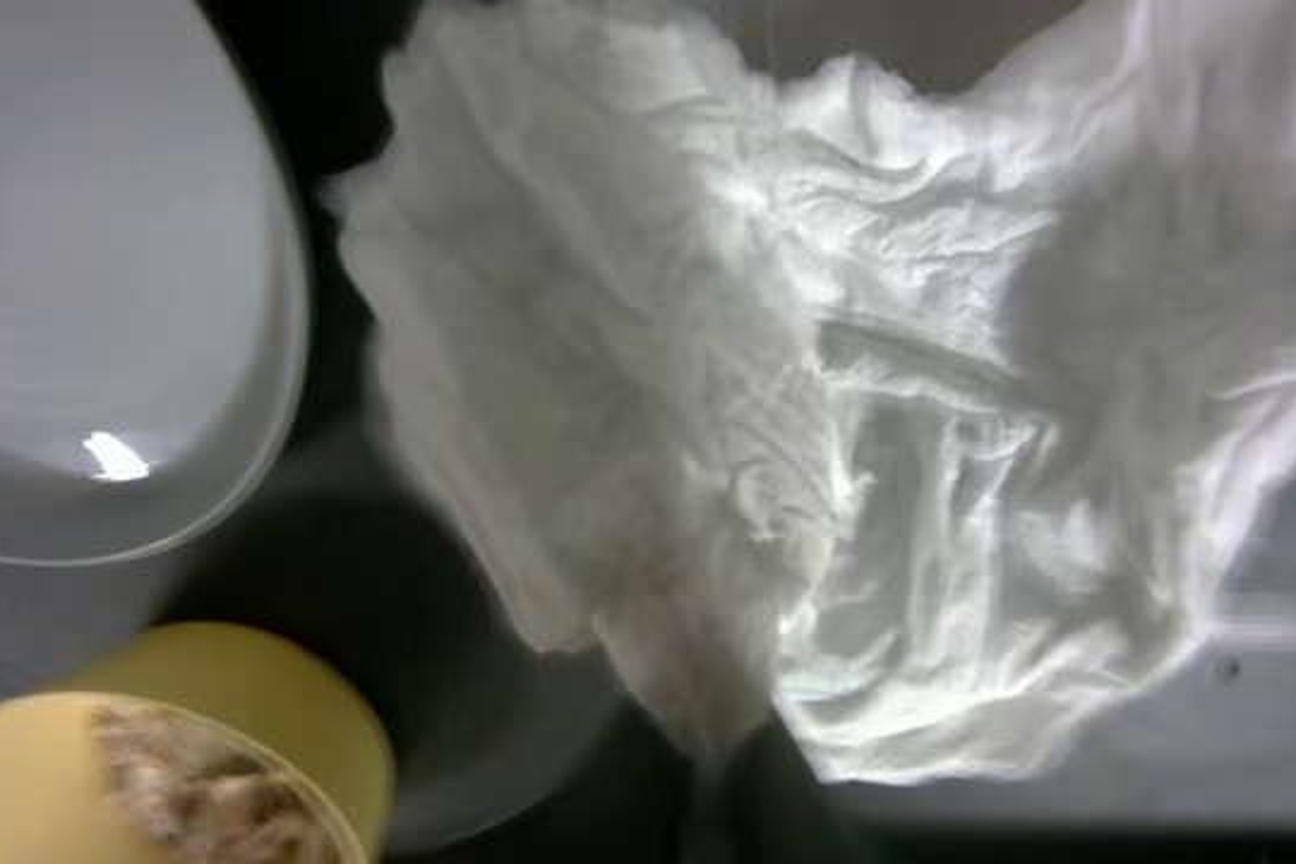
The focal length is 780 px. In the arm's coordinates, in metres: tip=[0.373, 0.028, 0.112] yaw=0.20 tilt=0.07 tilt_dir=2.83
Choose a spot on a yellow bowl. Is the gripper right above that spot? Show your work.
Yellow bowl: at (25, 805)
Where the gripper would land: (729, 395)
Error right in the picture: about -0.205 m
Error up in the picture: about -0.121 m
Picture right, in the arm's axes = (cos(yaw), sin(yaw)) = (cos(0.20), sin(0.20)) = (0.980, 0.199)
Picture up, in the arm's axes = (-sin(yaw), cos(yaw)) = (-0.199, 0.980)
Move = error right * picture right + error up * picture up = -0.205 * (0.980, 0.199) + (-0.121) * (-0.199, 0.980) = (-0.177, -0.159) m
Goal = tip + move = (0.373, 0.028) + (-0.177, -0.159) = (0.196, -0.131) m
Distance to move = sqrt((-0.177)^2 + (-0.159)^2) = 0.238 m
Lined up (within 0.02 m)? 0.238 >= 0.02, so no
